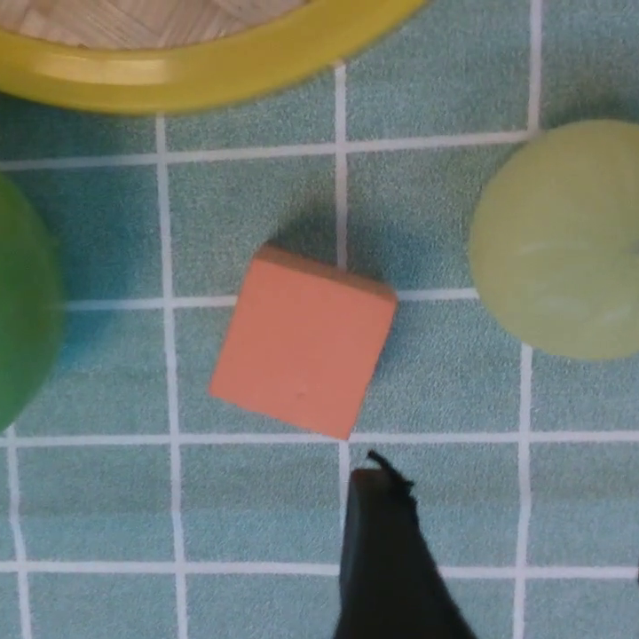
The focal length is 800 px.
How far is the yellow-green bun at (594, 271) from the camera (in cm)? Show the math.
True size ≈ 5.4 cm
Edge pixels: (594, 119), (594, 359)
Size in pixels = 359 - 119 = 240 px
Distance from the camera = focal length × true size / size in pixels = 800 × 5.4 / 240 = 18.0 cm
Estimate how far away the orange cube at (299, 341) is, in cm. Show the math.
True size ≈ 3.5 cm
Edge pixels: (232, 318), (375, 367)
Size in pixels = √((375 - 232)² + (367 - 318)²) = 151 px
Distance from the camera = focal length × true size / size in pixels = 800 × 3.5 / 151 = 18.5 cm
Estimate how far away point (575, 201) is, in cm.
17.6
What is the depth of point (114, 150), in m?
0.218
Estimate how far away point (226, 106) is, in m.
0.212
